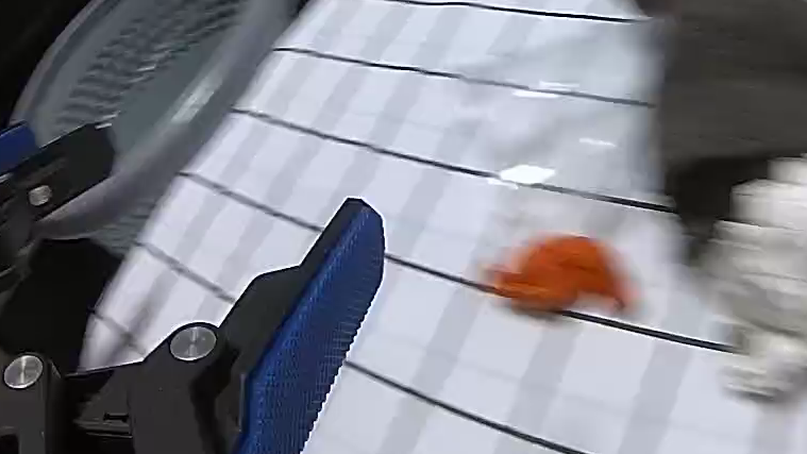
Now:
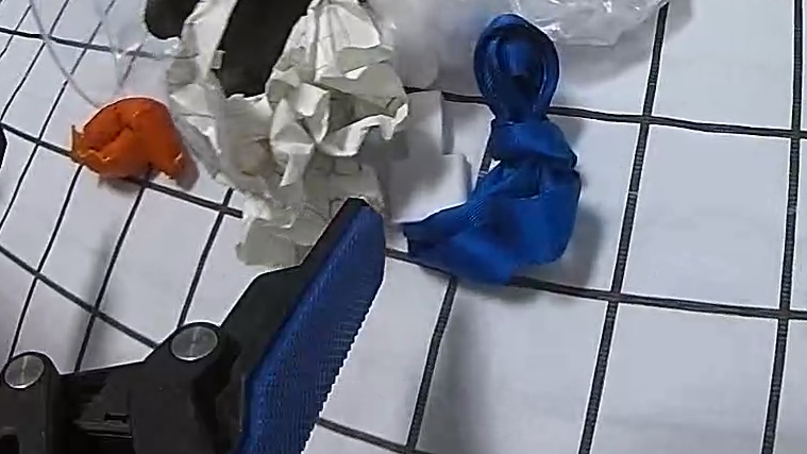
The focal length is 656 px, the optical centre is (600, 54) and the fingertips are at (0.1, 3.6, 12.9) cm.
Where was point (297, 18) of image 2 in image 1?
[780, 181]
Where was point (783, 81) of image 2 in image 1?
out of view
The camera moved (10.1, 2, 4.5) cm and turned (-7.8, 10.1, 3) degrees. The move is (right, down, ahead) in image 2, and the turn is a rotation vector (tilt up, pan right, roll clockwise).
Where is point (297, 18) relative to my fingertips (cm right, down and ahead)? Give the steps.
Same point in image 1: (780, 181)
Lens distortion: too large to triangulate
Depth ≈ 16.1 cm
Right of the camera ≈ -8.1 cm
Down from the camera ≈ -1.0 cm
From the fingertips = (right, down, depth) - fingertips = (-8.1, -1.0, 16.1) - (0.1, 3.6, 12.9) = (-8.2, -4.6, 3.2) cm
Is that point where the fingertips would close? no
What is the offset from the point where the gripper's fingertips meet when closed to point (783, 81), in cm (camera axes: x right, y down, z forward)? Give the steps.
Same point in image 1: out of view, so can't triangulate
Depth ≈ 17.1 cm
Right of the camera = (x - centre x) × depth / focal length = (783 - 600) × 17.1 / 656 = 4.8 cm
Down from the camera = (y - centre y) × depth / focal length = (81 - 54) × 17.1 / 656 = 0.7 cm
From the fingertips = (right, down, depth) - fingertips = (4.8, 0.7, 17.1) - (0.1, 3.6, 12.9) = (4.7, -2.9, 4.2) cm
Is that point where the fingertips would close? no
